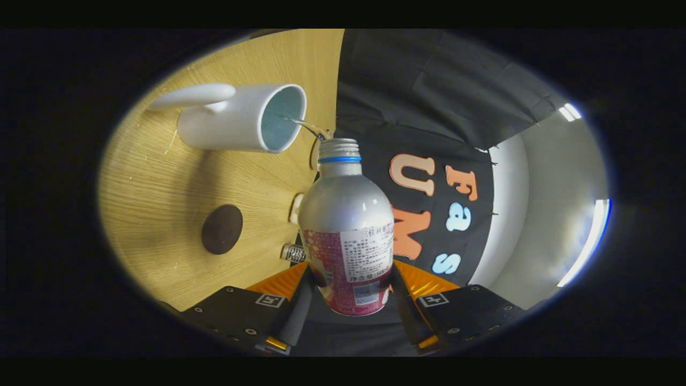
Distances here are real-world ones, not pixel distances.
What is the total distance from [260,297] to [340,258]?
0.054 metres

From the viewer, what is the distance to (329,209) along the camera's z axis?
0.304ft

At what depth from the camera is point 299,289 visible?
3.59 inches

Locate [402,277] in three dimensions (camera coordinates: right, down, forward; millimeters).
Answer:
(38, 65, 103)

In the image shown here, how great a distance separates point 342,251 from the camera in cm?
9.4

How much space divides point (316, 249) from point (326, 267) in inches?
0.64

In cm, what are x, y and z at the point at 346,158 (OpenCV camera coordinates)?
(-0.1, -2.6, 10.0)

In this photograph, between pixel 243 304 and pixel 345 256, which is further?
pixel 345 256

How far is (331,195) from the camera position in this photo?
3.75 inches

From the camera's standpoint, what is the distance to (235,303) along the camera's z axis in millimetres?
54

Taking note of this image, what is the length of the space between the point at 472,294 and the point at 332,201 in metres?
0.103

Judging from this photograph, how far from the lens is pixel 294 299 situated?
7.9cm

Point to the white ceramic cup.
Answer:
(236,121)

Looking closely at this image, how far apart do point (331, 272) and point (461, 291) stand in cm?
8.2

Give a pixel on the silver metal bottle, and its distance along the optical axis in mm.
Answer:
[345, 214], 91 mm

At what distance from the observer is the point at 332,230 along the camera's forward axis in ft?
0.302

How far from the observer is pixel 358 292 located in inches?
3.95

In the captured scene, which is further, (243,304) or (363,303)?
(363,303)
